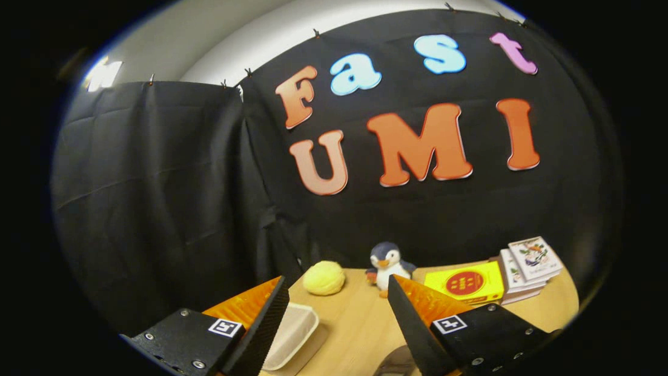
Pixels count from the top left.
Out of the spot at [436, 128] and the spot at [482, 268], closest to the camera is the spot at [482, 268].
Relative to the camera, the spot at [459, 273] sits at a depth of 45.2 cm.
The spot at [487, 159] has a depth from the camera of 59.1 cm.
